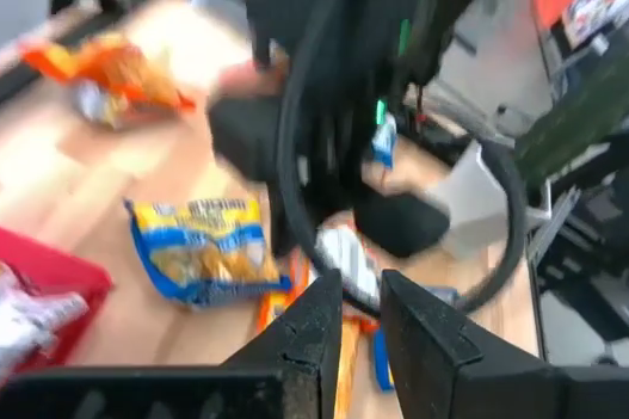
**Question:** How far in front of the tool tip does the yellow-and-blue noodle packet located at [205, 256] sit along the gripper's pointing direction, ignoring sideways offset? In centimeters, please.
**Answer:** Around 22.4 centimeters to go.

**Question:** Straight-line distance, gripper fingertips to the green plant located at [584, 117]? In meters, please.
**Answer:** 0.440 meters away.

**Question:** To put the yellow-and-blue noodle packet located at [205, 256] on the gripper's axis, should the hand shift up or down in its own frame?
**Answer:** The gripper should go down.

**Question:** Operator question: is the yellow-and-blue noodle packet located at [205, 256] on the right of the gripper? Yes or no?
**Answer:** no

